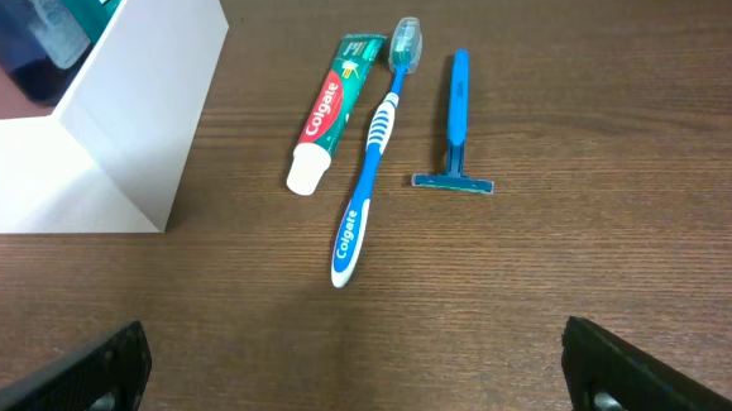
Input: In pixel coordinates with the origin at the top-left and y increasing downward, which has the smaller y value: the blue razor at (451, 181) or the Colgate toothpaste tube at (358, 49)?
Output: The Colgate toothpaste tube.
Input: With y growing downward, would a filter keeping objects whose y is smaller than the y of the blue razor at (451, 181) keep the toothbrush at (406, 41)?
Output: Yes.
